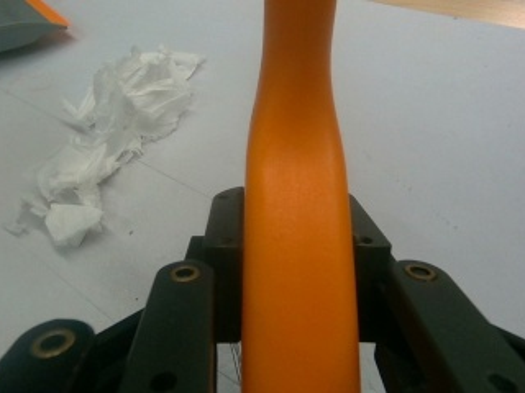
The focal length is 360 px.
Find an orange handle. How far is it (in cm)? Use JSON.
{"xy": [299, 292], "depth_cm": 7.0}
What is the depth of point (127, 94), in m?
0.247
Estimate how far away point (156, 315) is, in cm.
6.1
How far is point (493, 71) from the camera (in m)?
0.286
